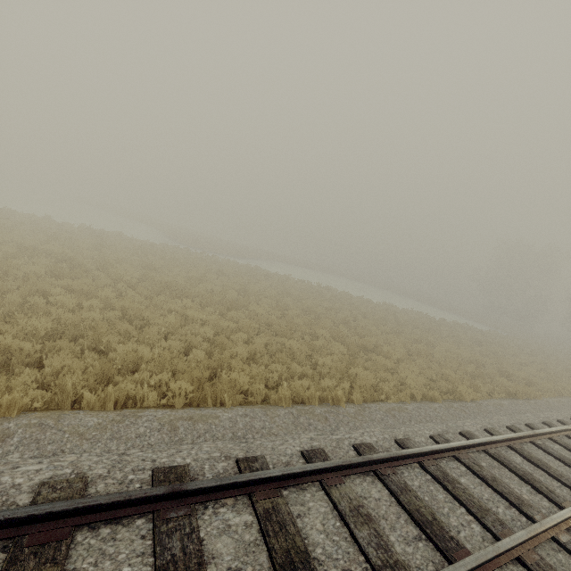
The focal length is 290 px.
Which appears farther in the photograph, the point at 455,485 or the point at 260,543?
the point at 455,485

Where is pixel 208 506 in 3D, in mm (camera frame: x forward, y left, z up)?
(3271, 884, -2530)

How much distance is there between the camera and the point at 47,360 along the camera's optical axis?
565cm

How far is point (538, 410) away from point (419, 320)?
14.0m

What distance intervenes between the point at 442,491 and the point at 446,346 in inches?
542

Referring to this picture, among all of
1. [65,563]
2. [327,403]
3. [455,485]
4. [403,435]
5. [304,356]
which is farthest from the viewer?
[304,356]

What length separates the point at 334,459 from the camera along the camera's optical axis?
4574 millimetres

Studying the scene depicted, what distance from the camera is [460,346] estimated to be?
18.6 meters

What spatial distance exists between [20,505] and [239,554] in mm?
2180

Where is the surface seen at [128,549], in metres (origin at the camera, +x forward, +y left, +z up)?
(2.66, 1.47, -2.46)

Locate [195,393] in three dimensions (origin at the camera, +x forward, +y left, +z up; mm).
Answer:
(5738, 1802, -2179)

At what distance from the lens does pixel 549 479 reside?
226 inches

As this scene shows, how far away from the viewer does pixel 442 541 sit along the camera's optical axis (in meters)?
3.62

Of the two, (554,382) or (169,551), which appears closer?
(169,551)

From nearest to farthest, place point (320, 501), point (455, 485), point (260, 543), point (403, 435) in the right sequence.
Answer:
point (260, 543) < point (320, 501) < point (455, 485) < point (403, 435)

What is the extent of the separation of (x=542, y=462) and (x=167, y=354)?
8.60 meters

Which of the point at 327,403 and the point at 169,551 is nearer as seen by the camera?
the point at 169,551

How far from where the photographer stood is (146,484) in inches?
131

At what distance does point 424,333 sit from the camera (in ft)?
60.2

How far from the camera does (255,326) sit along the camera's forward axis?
10953 millimetres
